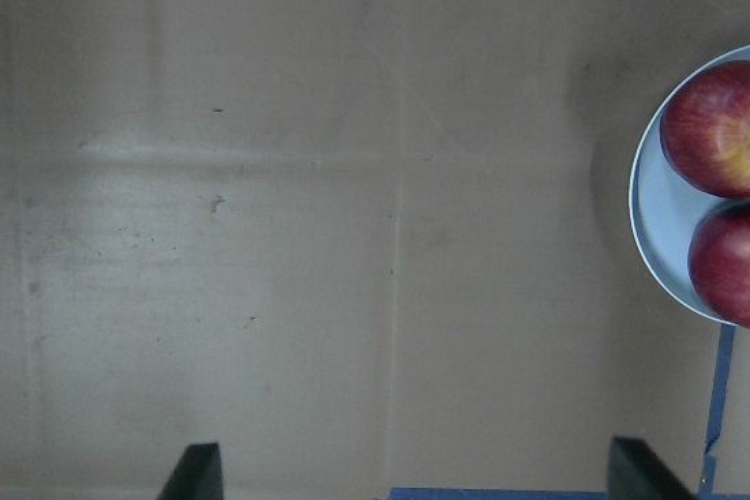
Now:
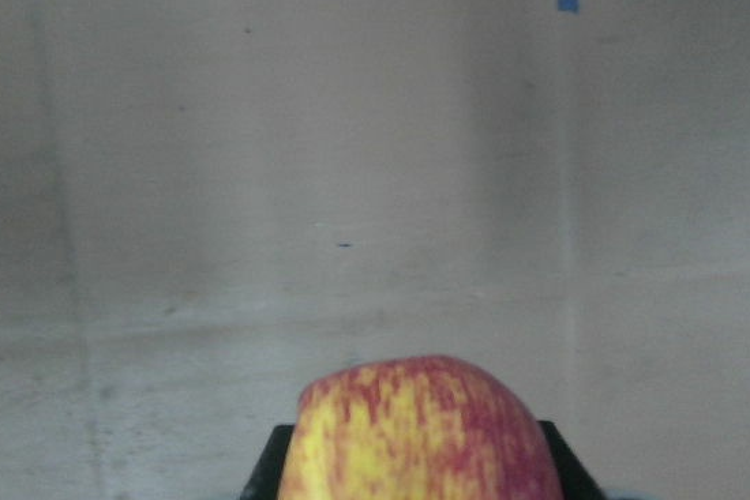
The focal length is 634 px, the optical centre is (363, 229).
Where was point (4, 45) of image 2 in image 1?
out of view
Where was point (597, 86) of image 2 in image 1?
[419, 10]
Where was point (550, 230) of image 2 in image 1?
[374, 118]
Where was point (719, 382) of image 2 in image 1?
[495, 252]
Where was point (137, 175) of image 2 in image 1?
[66, 37]
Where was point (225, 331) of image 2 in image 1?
[122, 166]
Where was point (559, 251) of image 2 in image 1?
[380, 135]
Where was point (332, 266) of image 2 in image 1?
[207, 125]
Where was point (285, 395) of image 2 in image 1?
[164, 222]
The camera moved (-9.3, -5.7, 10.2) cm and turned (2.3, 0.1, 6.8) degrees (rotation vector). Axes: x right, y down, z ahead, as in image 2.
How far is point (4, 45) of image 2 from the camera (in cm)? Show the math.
Same point in image 1: out of view, so can't triangulate
Depth ≈ 29.3 cm
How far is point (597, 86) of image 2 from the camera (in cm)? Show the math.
Same point in image 1: (419, 10)
Lens distortion: small
Corrected for the turn = (419, 10) rotated by (-2.3, -0.1, -6.8) degrees = (393, 33)
Disparity in x = 393 - 597 = -204 px
Pixels from centre = 393 - 363 = 30 px
Depth = (focal length · move right - pixels from centre · move ahead) / disparity = (634 · (-9.3) - 30 · 10.2) / (-204) = (-5896.2 - 306) / (-204) = -6202.2 / (-204) = 30.4 cm
